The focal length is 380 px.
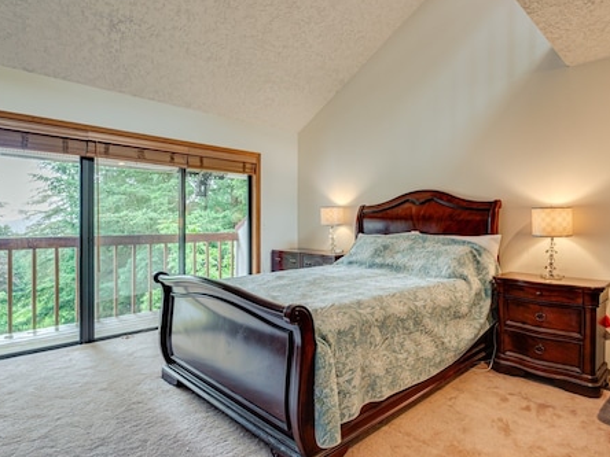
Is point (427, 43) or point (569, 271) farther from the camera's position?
point (427, 43)

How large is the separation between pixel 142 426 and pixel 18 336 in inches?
94.3

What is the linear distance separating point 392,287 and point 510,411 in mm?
1071

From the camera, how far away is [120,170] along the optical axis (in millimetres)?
4279

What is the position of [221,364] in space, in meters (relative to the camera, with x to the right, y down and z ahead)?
(-0.48, 0.82, 2.39)

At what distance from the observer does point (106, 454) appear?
213 centimetres

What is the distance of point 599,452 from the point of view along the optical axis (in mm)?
1785

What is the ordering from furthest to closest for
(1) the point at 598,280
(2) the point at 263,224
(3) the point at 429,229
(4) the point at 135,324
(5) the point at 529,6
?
(2) the point at 263,224, (4) the point at 135,324, (3) the point at 429,229, (1) the point at 598,280, (5) the point at 529,6

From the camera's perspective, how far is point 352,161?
4.76 meters

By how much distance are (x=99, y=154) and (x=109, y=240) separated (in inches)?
35.3

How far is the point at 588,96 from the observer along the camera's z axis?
2717mm

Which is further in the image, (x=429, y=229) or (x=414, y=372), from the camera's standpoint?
(x=429, y=229)

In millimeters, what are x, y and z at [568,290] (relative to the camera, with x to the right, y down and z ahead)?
(1858, 437, 2431)

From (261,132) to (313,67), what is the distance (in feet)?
3.86

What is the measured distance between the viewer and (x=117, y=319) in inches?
172

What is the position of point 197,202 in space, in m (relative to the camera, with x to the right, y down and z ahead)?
(-1.27, -0.32, 4.82)

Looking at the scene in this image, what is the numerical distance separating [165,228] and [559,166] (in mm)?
4139

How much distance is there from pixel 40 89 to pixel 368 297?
354 cm

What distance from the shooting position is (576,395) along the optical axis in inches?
94.2

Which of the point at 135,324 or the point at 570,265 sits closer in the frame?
the point at 570,265

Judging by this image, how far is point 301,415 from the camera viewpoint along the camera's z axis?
1715mm

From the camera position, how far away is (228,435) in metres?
2.23

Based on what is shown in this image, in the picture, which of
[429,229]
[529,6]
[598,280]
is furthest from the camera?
[429,229]
